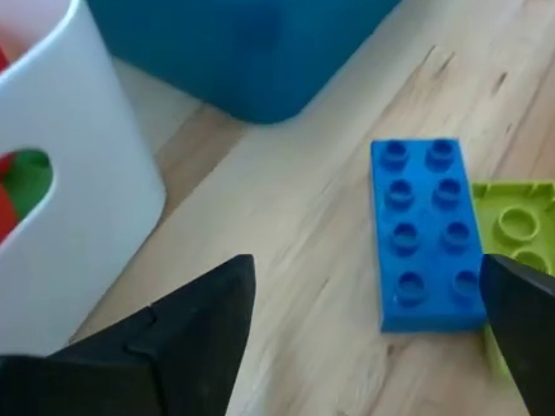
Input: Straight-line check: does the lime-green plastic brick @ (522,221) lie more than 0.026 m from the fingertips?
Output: yes
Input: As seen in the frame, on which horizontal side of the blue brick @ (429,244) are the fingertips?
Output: left
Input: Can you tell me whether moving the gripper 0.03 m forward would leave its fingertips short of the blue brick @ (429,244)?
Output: no
